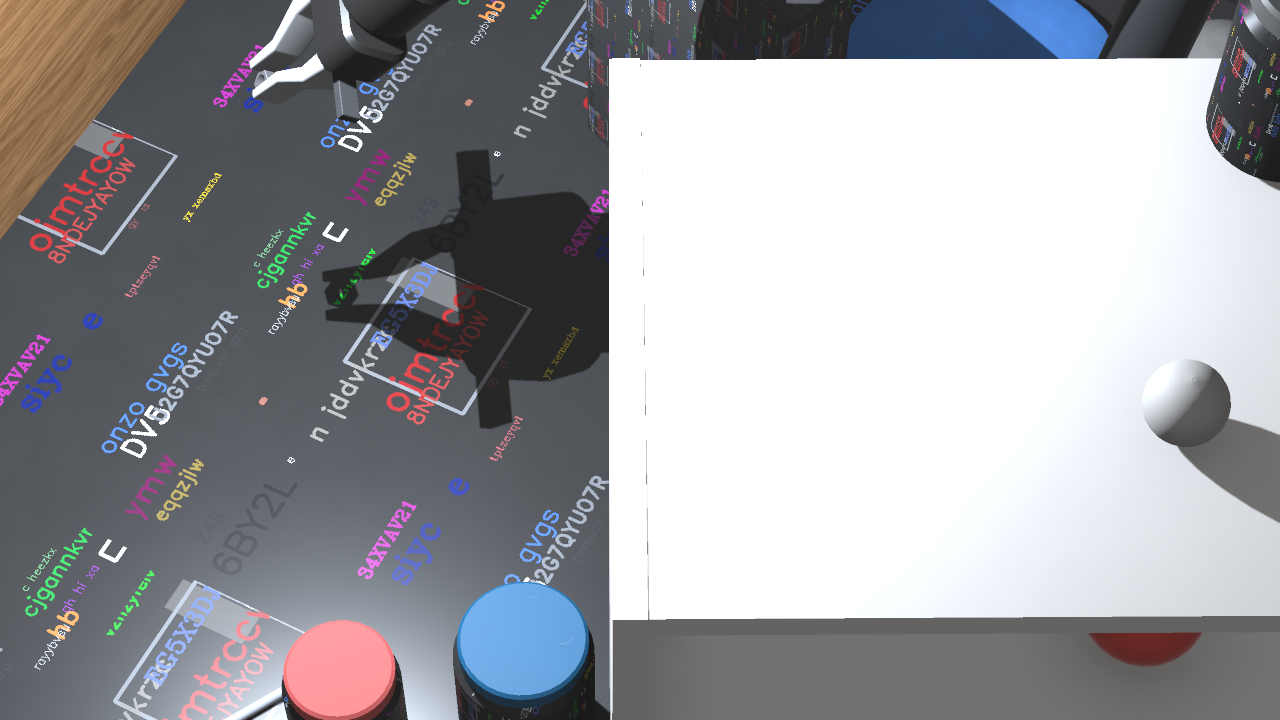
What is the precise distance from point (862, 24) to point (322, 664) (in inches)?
26.73

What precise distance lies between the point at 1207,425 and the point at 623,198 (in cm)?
30.1

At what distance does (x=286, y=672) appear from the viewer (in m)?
1.590

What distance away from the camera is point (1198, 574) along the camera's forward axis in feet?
4.051

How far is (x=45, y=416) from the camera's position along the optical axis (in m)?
1.840

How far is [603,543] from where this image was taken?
179.2cm

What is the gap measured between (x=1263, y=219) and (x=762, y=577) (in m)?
0.316

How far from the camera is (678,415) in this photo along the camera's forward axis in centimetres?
127.7

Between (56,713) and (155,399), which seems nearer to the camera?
(56,713)

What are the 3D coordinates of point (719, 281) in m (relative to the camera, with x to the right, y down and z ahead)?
(0.038, -0.037, 1.318)

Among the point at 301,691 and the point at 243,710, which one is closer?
the point at 301,691

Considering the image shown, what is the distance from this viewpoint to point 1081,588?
123.0cm

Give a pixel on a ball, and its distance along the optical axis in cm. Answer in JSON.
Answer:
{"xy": [1186, 403], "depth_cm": 124.0}

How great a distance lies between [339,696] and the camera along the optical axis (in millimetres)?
1582

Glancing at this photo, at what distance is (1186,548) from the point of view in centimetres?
124.2

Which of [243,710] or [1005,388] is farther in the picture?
[243,710]

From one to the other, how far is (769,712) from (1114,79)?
0.360m

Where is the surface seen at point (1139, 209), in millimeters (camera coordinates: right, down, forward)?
(242, -73, 1343)
